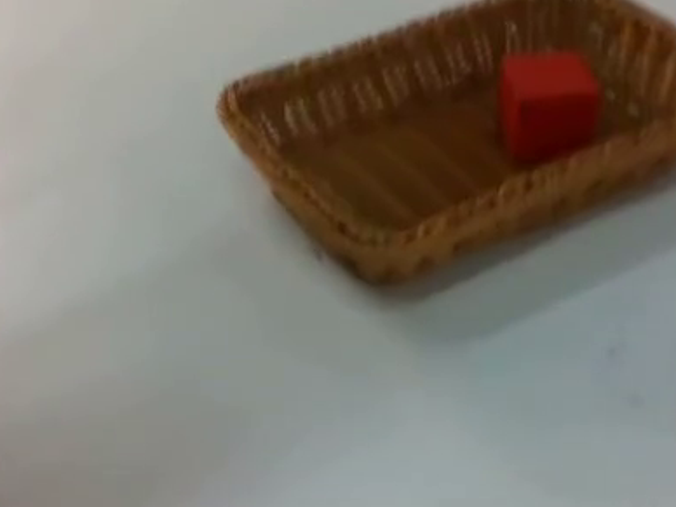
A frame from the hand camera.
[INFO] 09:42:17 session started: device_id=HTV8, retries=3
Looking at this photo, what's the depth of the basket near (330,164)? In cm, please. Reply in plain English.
69.6 cm, roughly.
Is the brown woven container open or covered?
It is open at the top.
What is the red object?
A red cube-shaped block.
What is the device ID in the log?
The device ID is HTV8.
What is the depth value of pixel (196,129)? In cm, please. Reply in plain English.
Roughly 75.5 cm from the viewpoint.
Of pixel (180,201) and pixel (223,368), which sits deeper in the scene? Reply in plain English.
Pixel (180,201), I'd say.
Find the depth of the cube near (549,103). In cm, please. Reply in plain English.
Around 65.5 cm.
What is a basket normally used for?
It is used for holding or carrying things.
